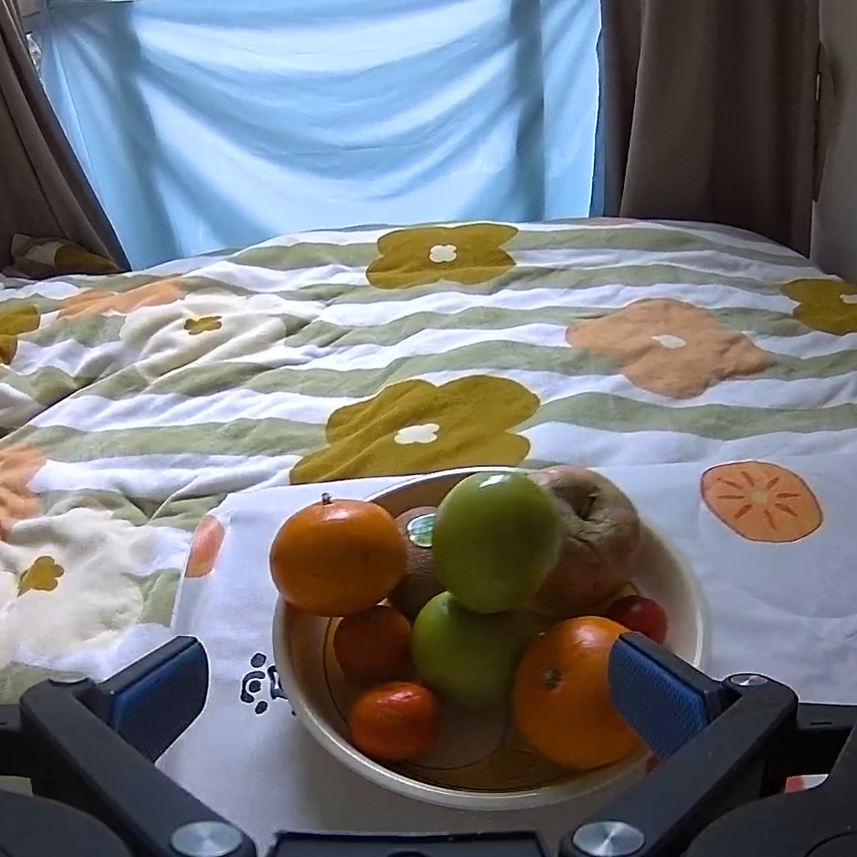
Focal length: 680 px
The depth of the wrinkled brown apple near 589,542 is twenty-nine centimetres.
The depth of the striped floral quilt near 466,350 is ninety-three centimetres.
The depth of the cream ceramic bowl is thirty-one centimetres.
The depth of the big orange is twenty-nine centimetres.
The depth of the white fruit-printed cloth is thirty-two centimetres.
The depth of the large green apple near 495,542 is twenty-six centimetres.
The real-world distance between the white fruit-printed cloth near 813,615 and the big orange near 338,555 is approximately twenty-six centimetres.
